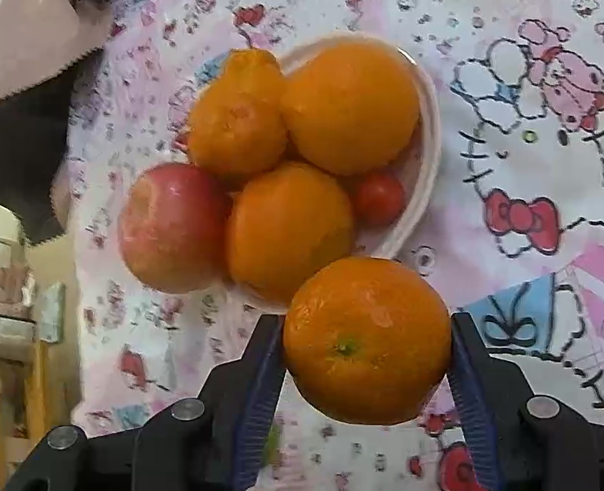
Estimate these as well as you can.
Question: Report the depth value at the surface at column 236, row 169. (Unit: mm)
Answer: 244

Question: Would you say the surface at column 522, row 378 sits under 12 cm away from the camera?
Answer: Yep

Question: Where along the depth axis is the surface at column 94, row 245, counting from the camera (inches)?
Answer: 19.1

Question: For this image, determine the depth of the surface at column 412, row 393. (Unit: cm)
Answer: 10.2

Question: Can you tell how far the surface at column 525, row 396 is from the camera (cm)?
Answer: 7.7

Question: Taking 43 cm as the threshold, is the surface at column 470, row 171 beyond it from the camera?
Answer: Nope

